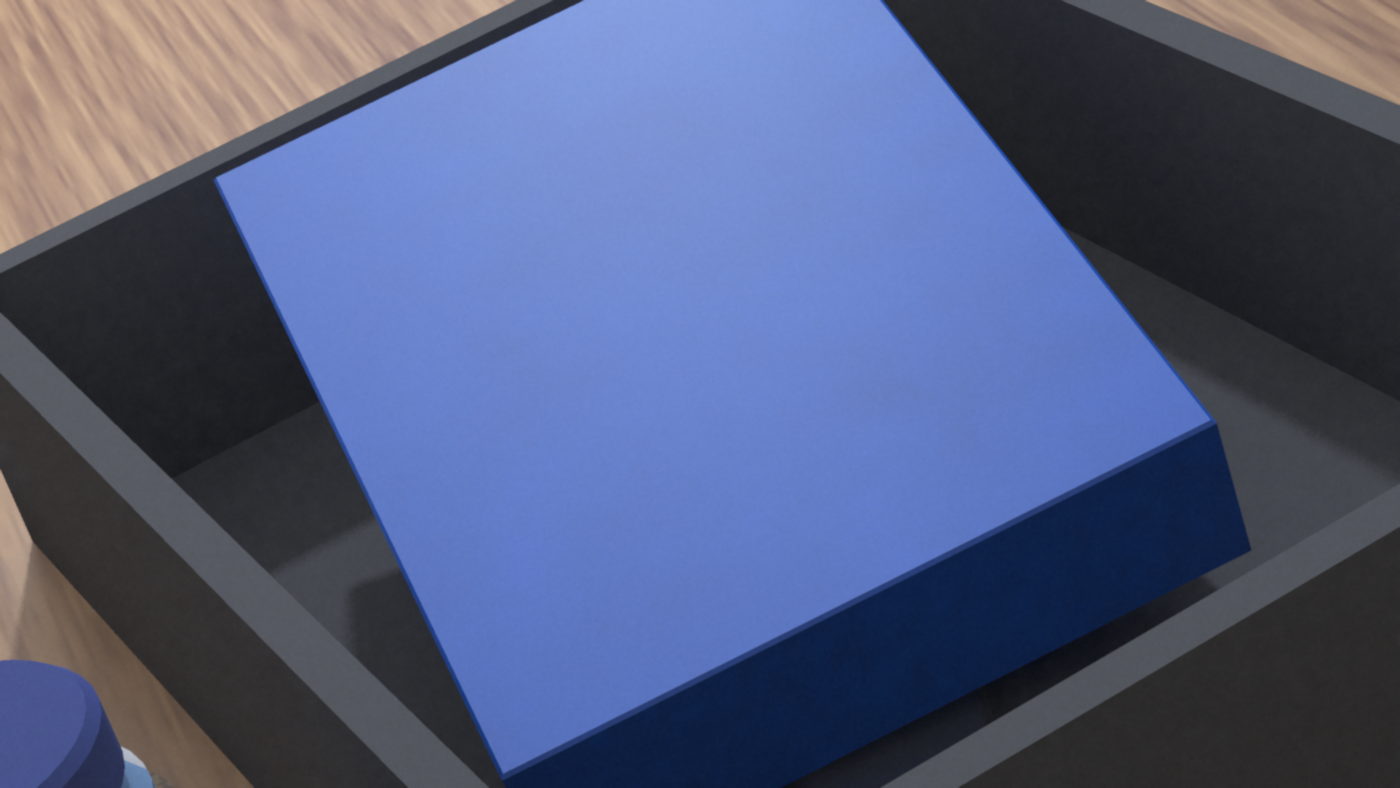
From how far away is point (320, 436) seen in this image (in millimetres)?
946

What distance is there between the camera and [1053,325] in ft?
2.48

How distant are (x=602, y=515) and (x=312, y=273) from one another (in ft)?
0.39

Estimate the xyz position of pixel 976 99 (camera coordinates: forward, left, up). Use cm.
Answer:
(93.8, -7.0, 7.4)

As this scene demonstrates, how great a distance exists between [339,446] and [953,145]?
0.21 metres

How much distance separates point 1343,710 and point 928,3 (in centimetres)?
32.5

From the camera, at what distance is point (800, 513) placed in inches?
29.13

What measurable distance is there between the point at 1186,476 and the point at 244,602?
0.19 meters

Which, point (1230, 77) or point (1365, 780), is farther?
point (1230, 77)

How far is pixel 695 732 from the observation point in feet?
2.38

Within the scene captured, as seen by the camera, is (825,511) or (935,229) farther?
(935,229)

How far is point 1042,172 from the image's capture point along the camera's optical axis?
0.92m

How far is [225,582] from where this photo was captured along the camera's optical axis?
748 mm

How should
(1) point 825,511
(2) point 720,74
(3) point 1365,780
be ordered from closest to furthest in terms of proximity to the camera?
(3) point 1365,780
(1) point 825,511
(2) point 720,74

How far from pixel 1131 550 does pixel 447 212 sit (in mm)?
190

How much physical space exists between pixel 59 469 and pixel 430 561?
0.427 feet

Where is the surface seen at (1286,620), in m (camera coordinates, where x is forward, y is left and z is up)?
(0.642, -0.101, -0.039)

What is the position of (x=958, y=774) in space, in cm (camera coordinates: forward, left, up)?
(62.3, -4.3, -6.4)

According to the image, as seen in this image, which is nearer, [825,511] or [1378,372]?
[825,511]

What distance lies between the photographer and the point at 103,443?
816mm

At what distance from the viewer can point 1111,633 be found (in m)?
0.77

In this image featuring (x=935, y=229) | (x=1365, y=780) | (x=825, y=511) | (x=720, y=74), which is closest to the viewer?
(x=1365, y=780)

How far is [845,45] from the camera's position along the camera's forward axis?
842 mm
